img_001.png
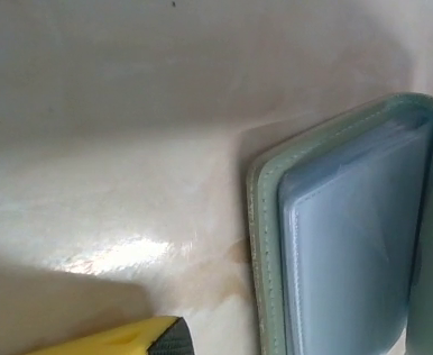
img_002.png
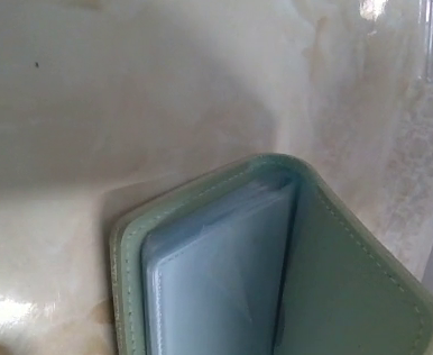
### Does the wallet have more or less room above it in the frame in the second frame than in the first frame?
more

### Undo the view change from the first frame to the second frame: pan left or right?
left

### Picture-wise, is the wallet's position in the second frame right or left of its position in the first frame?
left

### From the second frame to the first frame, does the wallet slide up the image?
yes

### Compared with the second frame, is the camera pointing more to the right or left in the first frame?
left

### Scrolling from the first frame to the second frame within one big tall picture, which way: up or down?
up

